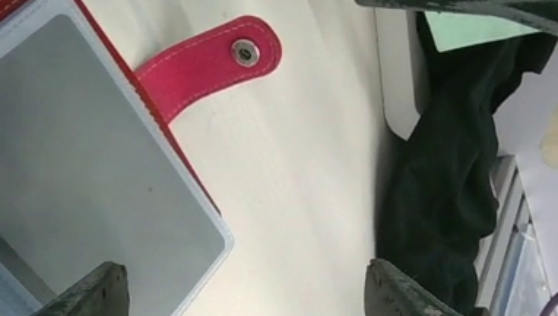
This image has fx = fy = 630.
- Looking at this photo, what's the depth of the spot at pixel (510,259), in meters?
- Its depth is about 0.563 m.
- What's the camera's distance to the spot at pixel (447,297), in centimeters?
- Estimated at 36.0 cm.
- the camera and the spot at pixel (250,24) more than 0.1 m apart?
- Yes.
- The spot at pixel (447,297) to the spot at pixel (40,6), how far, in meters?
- Approximately 0.277 m.
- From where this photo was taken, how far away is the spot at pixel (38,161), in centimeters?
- Roughly 16.0 cm from the viewpoint.
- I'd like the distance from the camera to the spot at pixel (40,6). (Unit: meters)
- It's about 0.169 m away.
